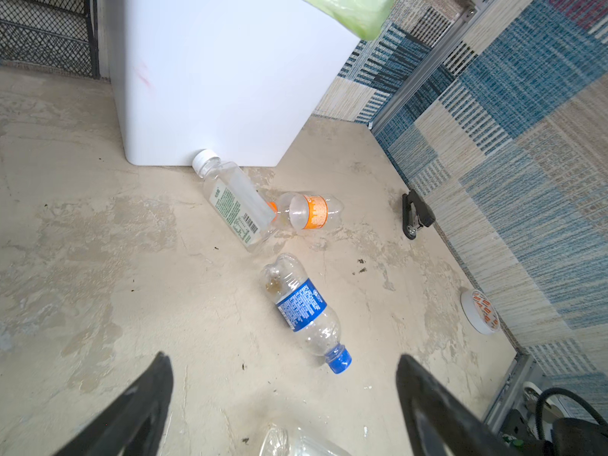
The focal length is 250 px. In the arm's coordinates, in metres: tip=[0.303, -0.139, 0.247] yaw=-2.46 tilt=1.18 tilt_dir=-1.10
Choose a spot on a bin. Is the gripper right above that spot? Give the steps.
Bin: at (230, 78)
Going straight down, the gripper lands at: (179, 410)
Error right in the image ≈ -0.038 m (as if seen from straight overhead; perspective puts the point's pixel right of the landing spot)
Error up in the image ≈ 0.301 m
Image right, in the arm's axes = (cos(yaw), sin(yaw)) = (cos(-2.46), sin(-2.46)) = (-0.777, -0.630)
Image up, in the arm's axes = (-sin(yaw), cos(yaw)) = (0.630, -0.777)
Move = error right × image right + error up × image up = -0.038 × (-0.777, -0.630) + 0.301 × (0.630, -0.777) = (0.219, -0.210) m
Goal = tip + move = (0.303, -0.139) + (0.219, -0.210) = (0.522, -0.349) m
Length of the move = √(0.219² + (-0.210)²) = 0.303 m
Lined up (within 0.02 m)? 0.303 ≥ 0.02, so no
